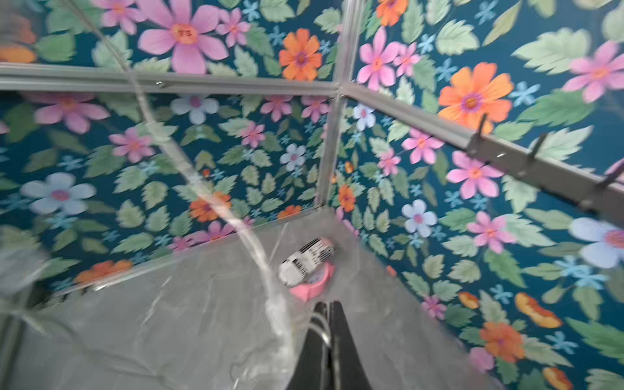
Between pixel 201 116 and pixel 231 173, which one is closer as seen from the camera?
pixel 201 116

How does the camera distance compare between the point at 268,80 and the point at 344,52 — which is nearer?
the point at 268,80

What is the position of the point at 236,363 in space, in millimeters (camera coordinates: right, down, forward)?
(-161, 302, 406)

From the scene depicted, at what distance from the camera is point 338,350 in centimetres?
6.6

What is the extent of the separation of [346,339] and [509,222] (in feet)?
1.519

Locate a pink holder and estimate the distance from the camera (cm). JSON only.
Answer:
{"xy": [312, 286], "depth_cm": 50.8}

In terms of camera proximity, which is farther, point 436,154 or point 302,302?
point 302,302

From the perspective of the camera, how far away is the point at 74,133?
1.271 ft

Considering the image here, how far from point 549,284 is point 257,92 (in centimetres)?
66.0

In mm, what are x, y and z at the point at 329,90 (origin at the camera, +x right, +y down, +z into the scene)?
(21, -263, 620)

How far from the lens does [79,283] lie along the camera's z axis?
1.672ft

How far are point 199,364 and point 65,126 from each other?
0.455 meters

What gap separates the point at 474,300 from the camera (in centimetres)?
47.0

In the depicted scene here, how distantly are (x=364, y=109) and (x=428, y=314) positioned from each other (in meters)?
0.530

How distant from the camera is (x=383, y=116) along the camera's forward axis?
1.854 feet

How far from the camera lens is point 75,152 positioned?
0.401 m

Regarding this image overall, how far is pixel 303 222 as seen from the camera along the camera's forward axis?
75.1 cm

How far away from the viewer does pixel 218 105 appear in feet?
1.632
